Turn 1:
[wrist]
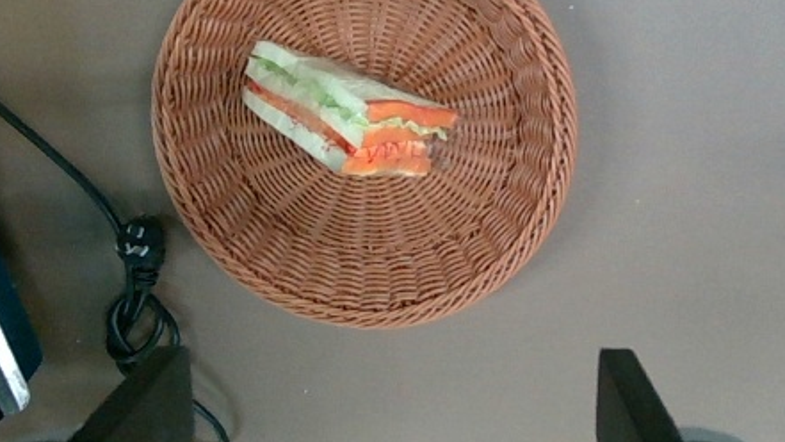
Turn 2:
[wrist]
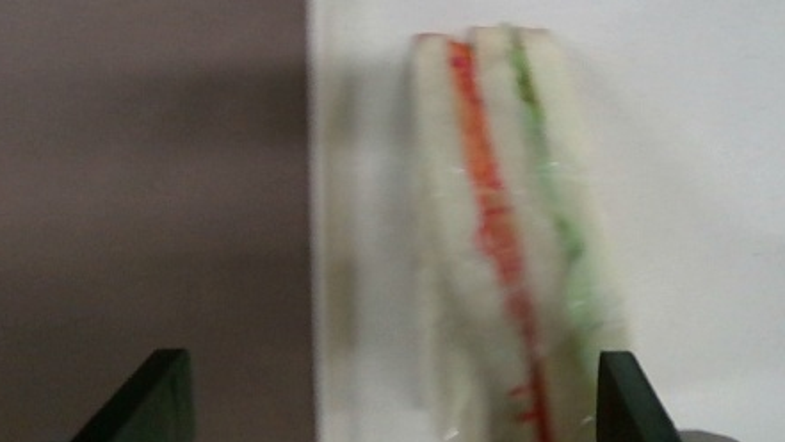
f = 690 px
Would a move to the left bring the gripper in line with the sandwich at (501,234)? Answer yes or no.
No.
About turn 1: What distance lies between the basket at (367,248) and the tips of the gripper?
It's 37.8 centimeters.
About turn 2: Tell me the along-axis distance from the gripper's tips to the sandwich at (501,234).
3.5 centimeters.
